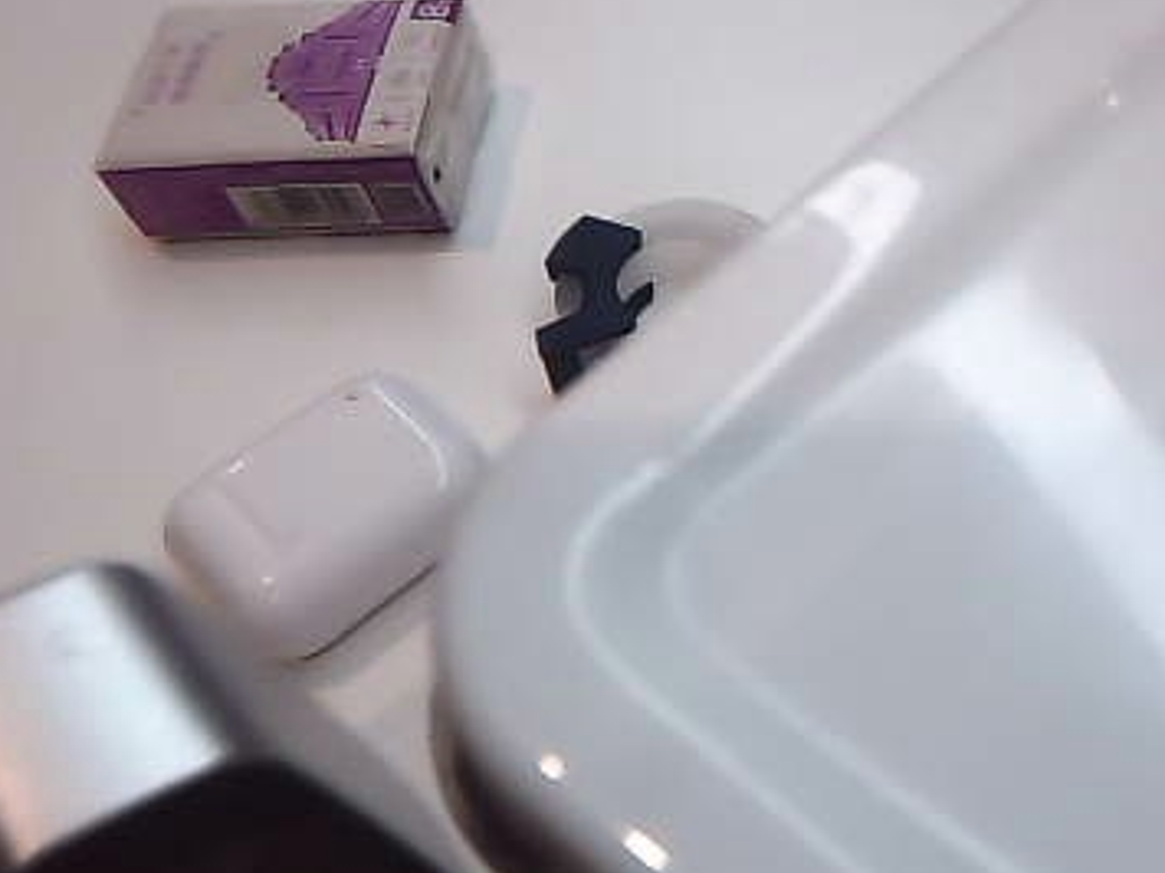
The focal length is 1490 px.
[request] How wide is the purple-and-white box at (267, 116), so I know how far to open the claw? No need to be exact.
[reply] Around 6 cm.
